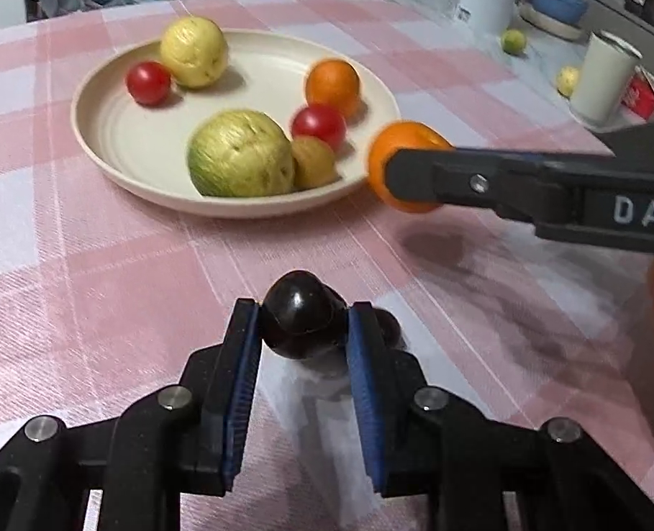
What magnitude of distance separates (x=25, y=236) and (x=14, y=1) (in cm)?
119.6

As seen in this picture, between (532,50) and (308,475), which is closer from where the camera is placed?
(308,475)

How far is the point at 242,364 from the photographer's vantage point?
0.300 feet

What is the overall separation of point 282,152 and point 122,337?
0.336ft

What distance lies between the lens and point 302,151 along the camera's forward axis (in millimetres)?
211

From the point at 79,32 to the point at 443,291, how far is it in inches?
15.22

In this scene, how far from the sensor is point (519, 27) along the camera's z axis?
0.870 metres

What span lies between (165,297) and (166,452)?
0.119 m

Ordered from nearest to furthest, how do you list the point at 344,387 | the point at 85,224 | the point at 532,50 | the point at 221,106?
1. the point at 344,387
2. the point at 85,224
3. the point at 221,106
4. the point at 532,50

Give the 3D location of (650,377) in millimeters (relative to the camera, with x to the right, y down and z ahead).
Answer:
(171, 67, 185)

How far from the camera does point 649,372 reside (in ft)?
0.614

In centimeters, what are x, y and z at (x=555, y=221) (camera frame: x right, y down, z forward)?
(5.7, -0.9, 10.0)

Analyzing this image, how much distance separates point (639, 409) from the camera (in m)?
0.172

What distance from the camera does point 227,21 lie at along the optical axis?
37.7cm

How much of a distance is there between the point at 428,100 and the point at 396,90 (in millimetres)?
27

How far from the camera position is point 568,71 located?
1.927ft

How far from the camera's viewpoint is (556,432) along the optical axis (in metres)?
0.068

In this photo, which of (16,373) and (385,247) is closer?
(16,373)

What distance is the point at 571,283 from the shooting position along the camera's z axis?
221 millimetres

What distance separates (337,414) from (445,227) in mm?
122

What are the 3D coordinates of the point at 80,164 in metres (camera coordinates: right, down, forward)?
(-0.139, -0.053, 0.217)

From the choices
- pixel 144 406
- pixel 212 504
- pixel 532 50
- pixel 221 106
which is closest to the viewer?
pixel 144 406
